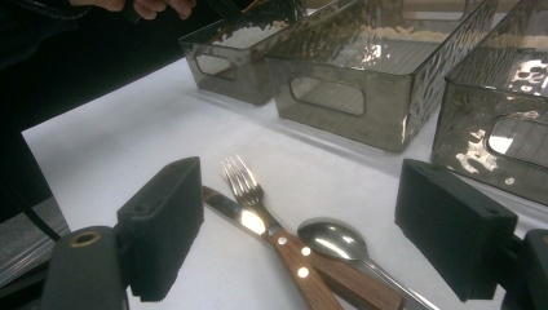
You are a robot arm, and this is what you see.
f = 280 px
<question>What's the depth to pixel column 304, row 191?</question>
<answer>24.0 cm</answer>
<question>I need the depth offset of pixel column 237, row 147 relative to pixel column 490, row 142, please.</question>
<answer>12.1 cm</answer>
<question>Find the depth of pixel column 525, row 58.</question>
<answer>32.9 cm</answer>
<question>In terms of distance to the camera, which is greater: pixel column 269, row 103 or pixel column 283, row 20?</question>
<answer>pixel column 283, row 20</answer>
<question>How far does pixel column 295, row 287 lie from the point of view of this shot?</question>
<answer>18.0 cm</answer>
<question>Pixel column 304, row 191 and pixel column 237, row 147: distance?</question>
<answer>10.2 cm</answer>
